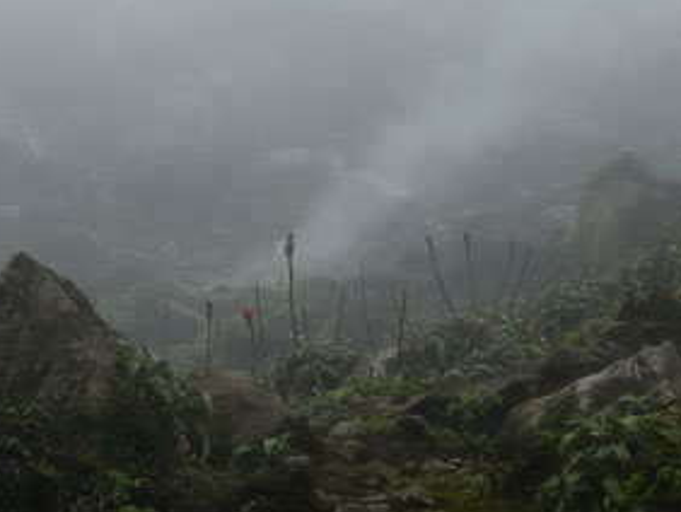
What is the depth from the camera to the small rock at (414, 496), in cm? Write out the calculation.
Edges: (393, 495), (435, 497)
Real span across the view ≈ 31.9 cm
Span in pixels = √((435 - 393)² + (497 - 495)²) = 42 px
Focal length ≈ 900 px
Distance from the camera = focal length · real span / span in pixels = 900 · 31.9 / 42 = 683.6 cm
